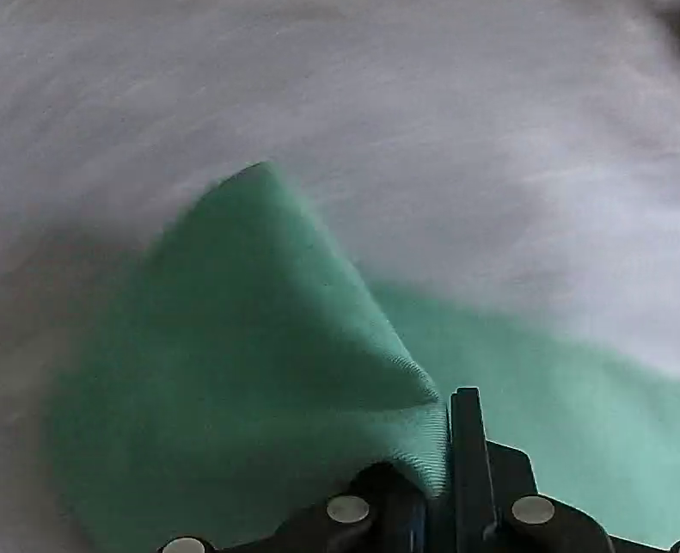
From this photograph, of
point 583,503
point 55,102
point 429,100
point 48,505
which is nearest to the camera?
point 48,505

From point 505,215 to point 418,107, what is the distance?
0.317 feet

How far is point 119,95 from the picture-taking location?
0.274 metres

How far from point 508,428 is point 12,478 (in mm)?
200

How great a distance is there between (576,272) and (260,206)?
19.3cm

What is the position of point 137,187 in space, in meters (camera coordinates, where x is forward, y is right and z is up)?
(0.240, -0.099, 0.042)

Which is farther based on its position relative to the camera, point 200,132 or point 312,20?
point 312,20

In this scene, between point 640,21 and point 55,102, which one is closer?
point 55,102

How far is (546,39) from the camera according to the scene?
19.38 inches

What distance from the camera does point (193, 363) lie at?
160 mm

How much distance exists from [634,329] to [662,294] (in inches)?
2.01

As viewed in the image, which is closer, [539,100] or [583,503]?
[583,503]

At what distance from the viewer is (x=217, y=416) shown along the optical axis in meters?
0.147

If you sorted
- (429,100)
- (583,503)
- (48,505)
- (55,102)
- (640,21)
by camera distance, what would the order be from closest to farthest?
(48,505)
(583,503)
(55,102)
(429,100)
(640,21)

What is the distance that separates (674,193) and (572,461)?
0.297m

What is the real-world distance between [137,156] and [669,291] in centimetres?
33.4

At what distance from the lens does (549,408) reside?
225 mm

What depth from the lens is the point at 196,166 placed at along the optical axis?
256 millimetres

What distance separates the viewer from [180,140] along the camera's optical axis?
10.41 inches

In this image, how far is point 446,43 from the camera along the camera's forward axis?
1.335ft

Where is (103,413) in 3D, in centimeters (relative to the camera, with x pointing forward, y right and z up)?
(16.1, -8.0, -4.5)

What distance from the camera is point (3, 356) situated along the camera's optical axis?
17.7 cm

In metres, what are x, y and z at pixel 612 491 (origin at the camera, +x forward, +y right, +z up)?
(0.210, 0.123, -0.103)
